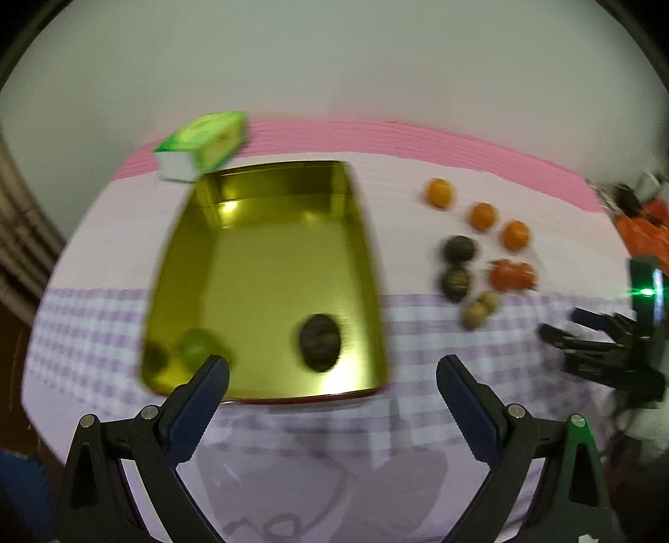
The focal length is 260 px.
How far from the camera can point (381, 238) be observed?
266 millimetres

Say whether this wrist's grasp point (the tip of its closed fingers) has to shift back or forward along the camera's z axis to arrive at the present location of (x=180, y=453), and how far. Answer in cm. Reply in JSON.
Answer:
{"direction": "back", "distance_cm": 7.3}

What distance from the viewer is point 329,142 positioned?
378 mm

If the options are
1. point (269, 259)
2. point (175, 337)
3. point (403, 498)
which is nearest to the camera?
point (403, 498)

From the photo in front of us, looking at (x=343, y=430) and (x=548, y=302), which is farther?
(x=548, y=302)

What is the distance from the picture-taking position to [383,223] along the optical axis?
0.915 feet

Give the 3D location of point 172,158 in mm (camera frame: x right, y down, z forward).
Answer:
(-230, -180, 285)

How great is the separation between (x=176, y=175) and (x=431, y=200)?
36.4cm

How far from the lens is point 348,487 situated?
0.470ft

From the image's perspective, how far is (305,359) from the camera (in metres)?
0.18

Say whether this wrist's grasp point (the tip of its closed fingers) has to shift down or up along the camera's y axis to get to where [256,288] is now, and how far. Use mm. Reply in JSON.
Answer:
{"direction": "up", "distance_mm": 31}

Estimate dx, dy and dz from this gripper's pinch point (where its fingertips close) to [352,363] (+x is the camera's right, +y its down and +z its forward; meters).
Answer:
(0.016, 0.027, 0.065)

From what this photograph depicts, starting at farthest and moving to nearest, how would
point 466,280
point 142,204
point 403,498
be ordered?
point 142,204 > point 466,280 > point 403,498

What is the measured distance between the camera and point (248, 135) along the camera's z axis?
0.40 metres

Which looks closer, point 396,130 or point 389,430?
point 389,430

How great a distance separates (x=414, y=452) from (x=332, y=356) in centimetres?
9.9

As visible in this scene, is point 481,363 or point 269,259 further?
point 269,259

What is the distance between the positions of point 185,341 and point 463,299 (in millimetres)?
241

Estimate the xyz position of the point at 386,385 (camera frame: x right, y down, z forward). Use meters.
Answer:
(0.031, 0.060, 0.142)

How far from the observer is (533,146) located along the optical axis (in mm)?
422

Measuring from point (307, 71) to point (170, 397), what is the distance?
50.8cm

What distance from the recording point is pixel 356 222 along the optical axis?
0.790 ft

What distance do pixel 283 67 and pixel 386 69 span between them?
0.19 meters

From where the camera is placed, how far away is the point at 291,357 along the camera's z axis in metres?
0.20

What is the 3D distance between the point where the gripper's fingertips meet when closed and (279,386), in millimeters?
79

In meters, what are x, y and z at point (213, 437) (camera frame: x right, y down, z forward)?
(-0.092, 0.119, 0.158)

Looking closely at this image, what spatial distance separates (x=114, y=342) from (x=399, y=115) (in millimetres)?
582
